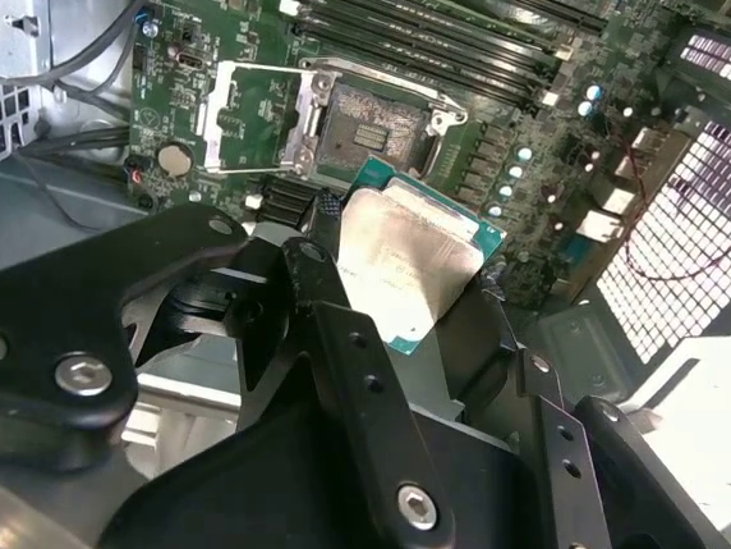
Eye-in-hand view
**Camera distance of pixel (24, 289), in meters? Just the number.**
0.068

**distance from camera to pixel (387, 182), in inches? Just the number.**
5.8

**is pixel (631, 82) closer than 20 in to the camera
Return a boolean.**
True

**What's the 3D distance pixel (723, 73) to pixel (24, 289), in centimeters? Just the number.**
28.7

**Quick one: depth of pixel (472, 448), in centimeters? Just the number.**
8.3

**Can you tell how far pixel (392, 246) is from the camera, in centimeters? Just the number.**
14.2

